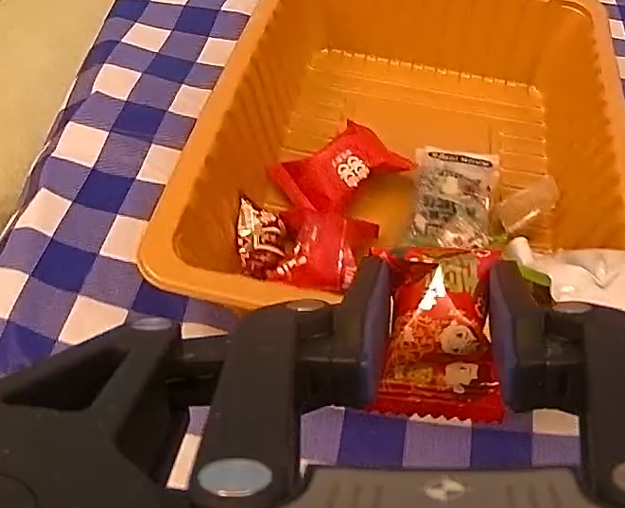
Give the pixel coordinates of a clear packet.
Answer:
(455, 201)

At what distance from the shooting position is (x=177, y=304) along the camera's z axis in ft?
1.127

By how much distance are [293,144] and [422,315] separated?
28.4cm

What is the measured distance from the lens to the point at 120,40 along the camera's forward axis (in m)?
0.463

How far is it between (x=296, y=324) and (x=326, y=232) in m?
0.231

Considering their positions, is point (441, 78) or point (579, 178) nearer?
point (579, 178)

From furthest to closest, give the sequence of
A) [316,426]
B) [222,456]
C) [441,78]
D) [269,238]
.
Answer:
[441,78]
[269,238]
[316,426]
[222,456]

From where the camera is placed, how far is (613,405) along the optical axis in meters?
0.074

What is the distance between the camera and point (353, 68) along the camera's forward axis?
17.99 inches

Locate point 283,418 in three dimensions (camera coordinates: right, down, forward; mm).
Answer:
(-4, 18, 77)

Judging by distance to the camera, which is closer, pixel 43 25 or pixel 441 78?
pixel 441 78

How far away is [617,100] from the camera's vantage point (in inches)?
13.95

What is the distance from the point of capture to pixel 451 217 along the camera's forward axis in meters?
0.349

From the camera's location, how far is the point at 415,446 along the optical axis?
0.304m

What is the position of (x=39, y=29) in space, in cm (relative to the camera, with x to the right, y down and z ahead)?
(-44.5, -32.9, 102.4)

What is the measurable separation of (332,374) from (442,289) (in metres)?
0.050

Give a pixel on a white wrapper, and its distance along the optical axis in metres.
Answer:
(604,277), 0.283 metres

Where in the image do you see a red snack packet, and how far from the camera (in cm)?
(439,324), 14.0 cm

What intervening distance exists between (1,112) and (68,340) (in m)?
0.705

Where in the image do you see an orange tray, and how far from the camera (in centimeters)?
[235,112], 34.5 centimeters

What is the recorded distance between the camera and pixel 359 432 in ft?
1.007
